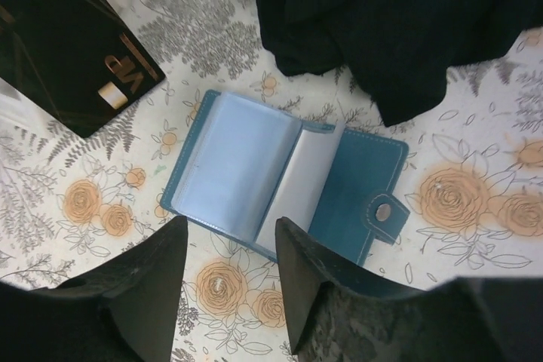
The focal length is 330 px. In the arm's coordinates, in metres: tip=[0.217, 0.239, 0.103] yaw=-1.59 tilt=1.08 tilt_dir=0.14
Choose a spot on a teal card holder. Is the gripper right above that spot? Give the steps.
Teal card holder: at (270, 166)
Spot straight below the gripper: (264, 232)
Error right in the image ≈ 0.005 m
Error up in the image ≈ 0.046 m
Image right, in the arm's axes = (cos(yaw), sin(yaw)) = (cos(-1.59), sin(-1.59)) = (-0.019, -1.000)
Image up, in the arm's axes = (-sin(yaw), cos(yaw)) = (1.000, -0.019)
Move = error right · image right + error up · image up = 0.005 · (-0.019, -1.000) + 0.046 · (1.000, -0.019) = (0.046, -0.006) m
Goal = tip + move = (0.217, 0.239) + (0.046, -0.006) = (0.263, 0.233) m
Length of the move = √(0.046² + (-0.006)²) = 0.046 m
Lined up (within 0.02 m)? 0.046 ≥ 0.02, so no
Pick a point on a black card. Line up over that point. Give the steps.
Black card: at (56, 45)
Spot straight below the gripper: (264, 232)
Error right in the image ≈ -0.060 m
Error up in the image ≈ 0.072 m
Image right, in the arm's axes = (cos(yaw), sin(yaw)) = (cos(-1.59), sin(-1.59)) = (-0.019, -1.000)
Image up, in the arm's axes = (-sin(yaw), cos(yaw)) = (1.000, -0.019)
Move = error right · image right + error up · image up = -0.060 · (-0.019, -1.000) + 0.072 · (1.000, -0.019) = (0.073, 0.059) m
Goal = tip + move = (0.217, 0.239) + (0.073, 0.059) = (0.290, 0.298) m
Length of the move = √(0.073² + 0.059²) = 0.094 m
Lined up before the move (within 0.02 m)? 0.094 ≥ 0.02, so no
